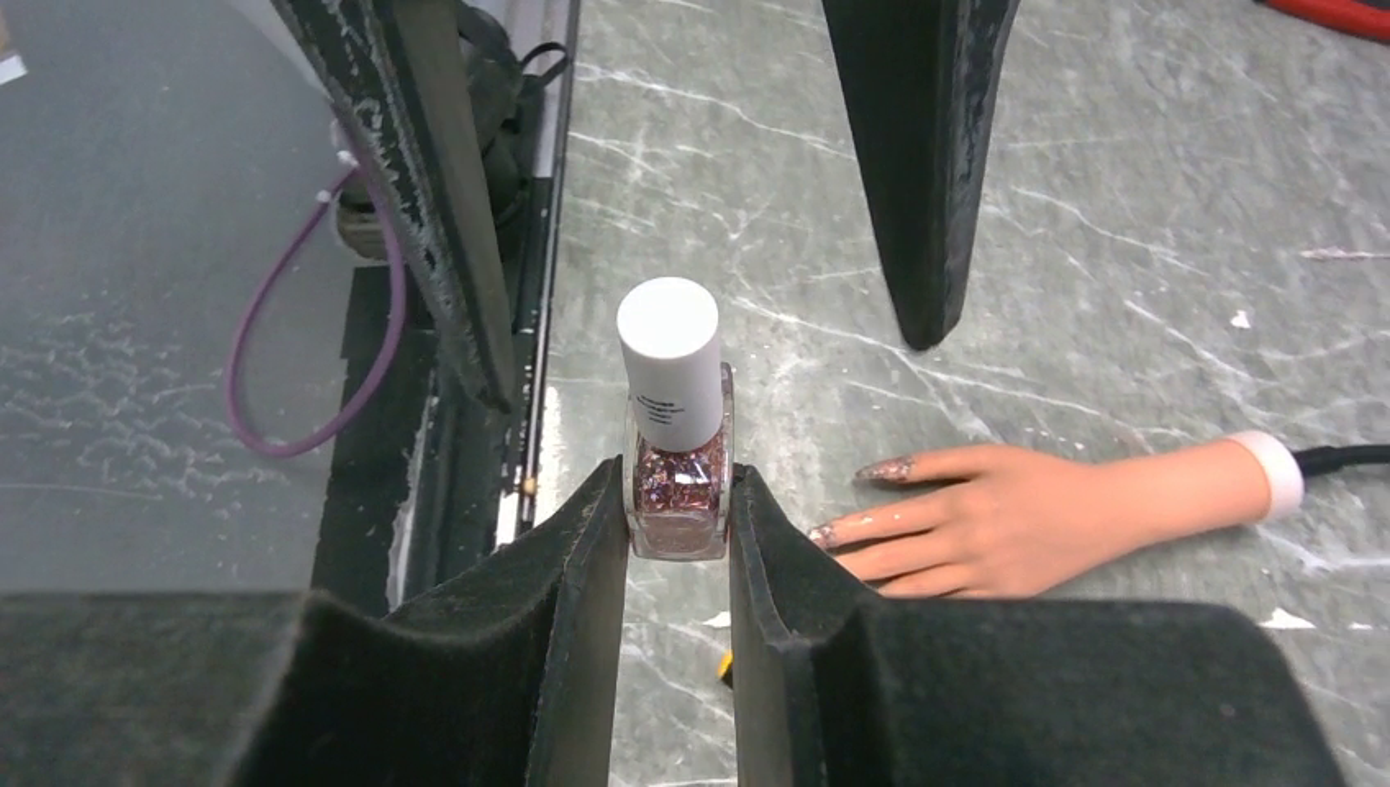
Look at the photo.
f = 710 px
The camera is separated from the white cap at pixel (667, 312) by 108mm.
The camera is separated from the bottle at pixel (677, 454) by 126mm.
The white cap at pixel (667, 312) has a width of 14mm.
